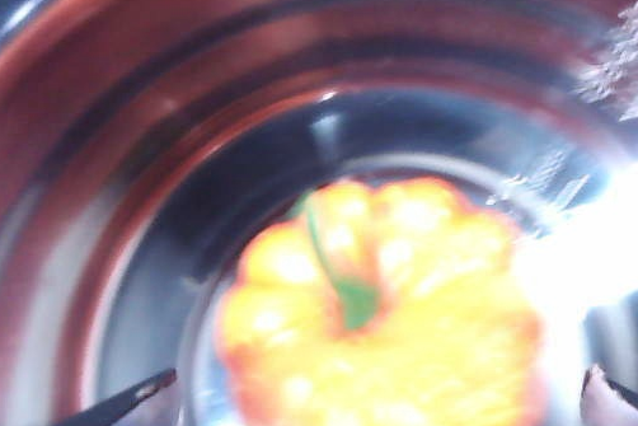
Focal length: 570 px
fingertip-to-orange pumpkin at pixel (380,345) displacement: 0.1 centimeters left, then 1.4 centimeters up, then 0.7 centimeters back
Up/down (gripper camera) from the gripper axis to the pot at pixel (81,224): up
the pot at pixel (81,224) camera range: 16.6 centimeters
